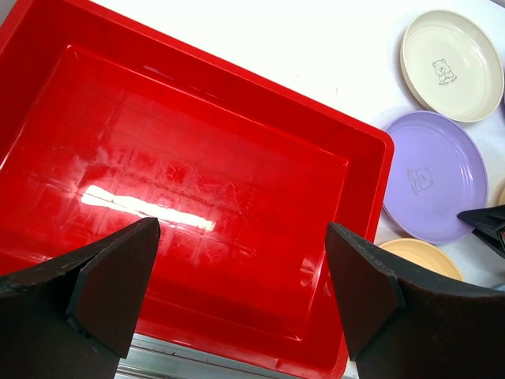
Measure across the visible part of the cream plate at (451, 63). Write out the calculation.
Real span ≈ 19.9 cm
Opposite edges: (410, 26), (493, 109)
Apparent span = √((493 − 410)² + (109 − 26)²) = 117 px
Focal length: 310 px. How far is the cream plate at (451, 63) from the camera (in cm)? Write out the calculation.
Depth = focal length × real span ÷ apparent span = 310 × 19.9 ÷ 117 = 52.7 cm
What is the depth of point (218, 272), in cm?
37.2
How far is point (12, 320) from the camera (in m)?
0.06
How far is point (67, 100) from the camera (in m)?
0.36
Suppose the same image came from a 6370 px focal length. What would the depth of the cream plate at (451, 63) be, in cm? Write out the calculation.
Depth = focal length × real span ÷ apparent span = 6370 × 19.9 ÷ 117 = 1083.4 cm
